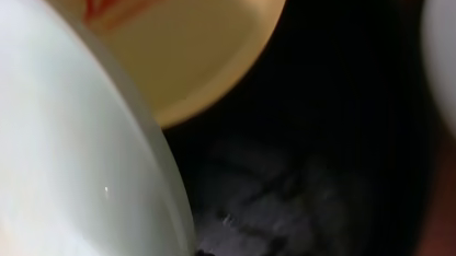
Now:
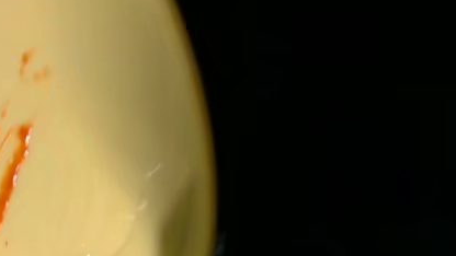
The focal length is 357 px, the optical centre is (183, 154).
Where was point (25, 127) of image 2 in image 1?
[144, 1]
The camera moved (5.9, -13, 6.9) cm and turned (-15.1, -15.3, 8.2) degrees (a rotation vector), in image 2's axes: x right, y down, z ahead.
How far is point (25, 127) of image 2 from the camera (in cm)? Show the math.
Match in image 1: (144, 1)
Lens distortion: small
With the camera's turn undone = (144, 1) rotated by (15.1, 15.3, -8.2) degrees = (209, -126)
Shift in y = -126 - 127 = -253 px
Pixels from centre = -126 - 154 = -280 px
Depth = (focal length * move down - pixels from centre * move ahead) / shift = (357 * (-13) - (-280) * 6.9) / (-253) = (-4641 - (-1932)) / (-253) = -2709 / (-253) = 10.7 cm
